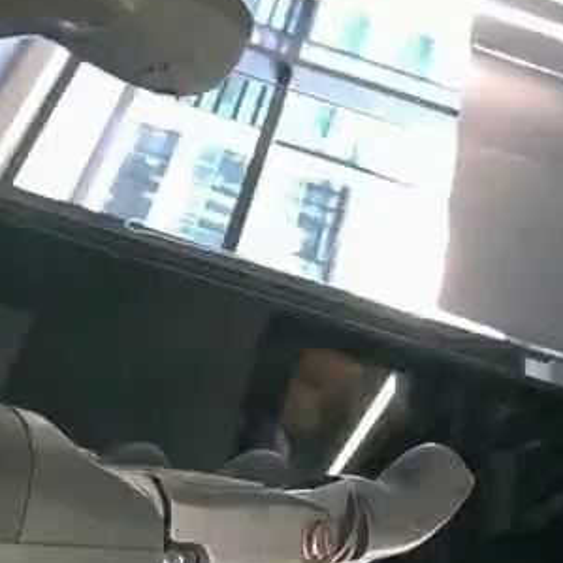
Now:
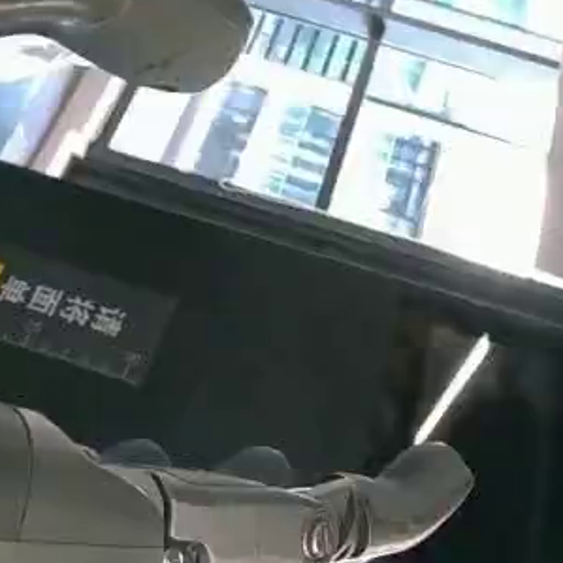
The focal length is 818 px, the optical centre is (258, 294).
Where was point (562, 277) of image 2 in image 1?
[463, 318]
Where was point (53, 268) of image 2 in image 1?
out of view
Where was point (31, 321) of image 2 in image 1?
out of view
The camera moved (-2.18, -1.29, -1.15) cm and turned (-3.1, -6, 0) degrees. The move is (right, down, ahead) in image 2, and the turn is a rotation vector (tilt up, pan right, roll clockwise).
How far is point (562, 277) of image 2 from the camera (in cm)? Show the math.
Match in image 1: (463, 318)
Lens distortion: small
Corrected for the turn = (463, 318) rotated by (3.1, 6, 0) degrees = (557, 274)
Shift in x = 557 - 562 = -5 px, too small to triangulate
Depth by eye ≈ 291.0 cm
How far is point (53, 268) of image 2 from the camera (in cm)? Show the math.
Match in image 1: out of view, so can't triangulate
Depth by eye ≈ 40.3 cm
